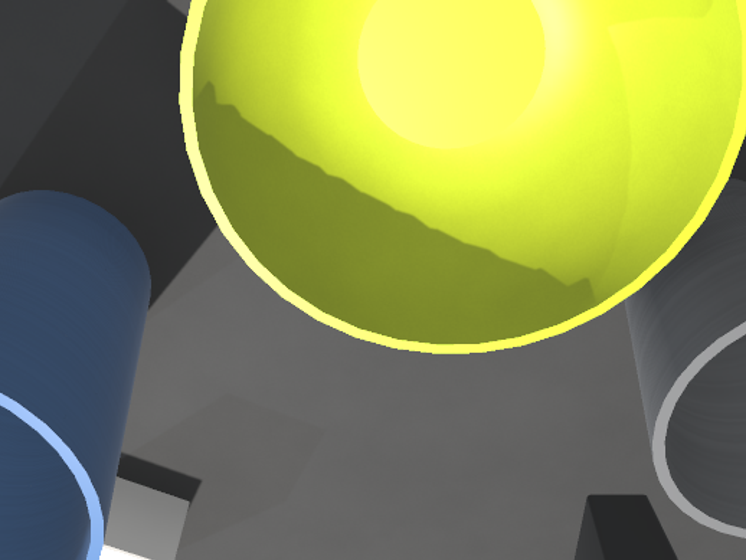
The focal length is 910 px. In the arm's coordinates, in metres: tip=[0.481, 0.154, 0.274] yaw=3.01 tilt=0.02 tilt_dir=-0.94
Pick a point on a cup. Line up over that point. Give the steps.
Cup: at (43, 356)
Spot straight below the gripper: (340, 53)
Gap right in the picture ≈ -0.065 m
Gap up in the picture ≈ -0.047 m
Picture right, in the arm's axes = (cos(yaw), sin(yaw)) = (cos(3.01), sin(3.01)) = (-0.991, 0.131)
Picture up, in the arm's axes = (-sin(yaw), cos(yaw)) = (-0.131, -0.991)
Move = gap right × picture right + gap up × picture up = -0.065 × (-0.991, 0.131) + (-0.047) × (-0.131, -0.991) = (0.071, 0.038) m
Goal = tip + move = (0.481, 0.154) + (0.071, 0.038) = (0.552, 0.192) m
Distance to move = √(0.071² + 0.038²) = 0.081 m
Lined up to begin with (within 0.02 m)? 0.081 ≥ 0.02, so no
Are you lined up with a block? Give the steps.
Block: at (134, 552)
Spot straight below the gripper: (340, 53)
Gap right in the picture ≈ -0.073 m
Gap up in the picture ≈ -0.170 m
Picture right, in the arm's axes = (cos(yaw), sin(yaw)) = (cos(3.01), sin(3.01)) = (-0.991, 0.131)
Picture up, in the arm's axes = (-sin(yaw), cos(yaw)) = (-0.131, -0.991)
Move = gap right × picture right + gap up × picture up = -0.073 × (-0.991, 0.131) + (-0.170) × (-0.131, -0.991) = (0.095, 0.159) m
Goal = tip + move = (0.481, 0.154) + (0.095, 0.159) = (0.576, 0.313) m
Distance to move = √(0.095² + 0.159²) = 0.185 m
Lined up (within 0.02 m)? 0.185 ≥ 0.02, so no
